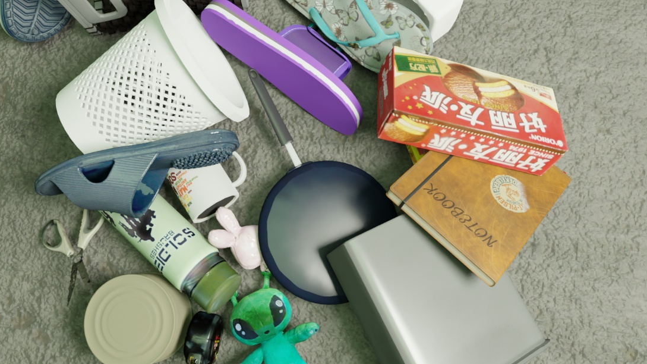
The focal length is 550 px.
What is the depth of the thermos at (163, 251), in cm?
75.4
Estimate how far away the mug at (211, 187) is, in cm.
77.2
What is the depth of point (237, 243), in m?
0.735
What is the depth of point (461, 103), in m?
0.683
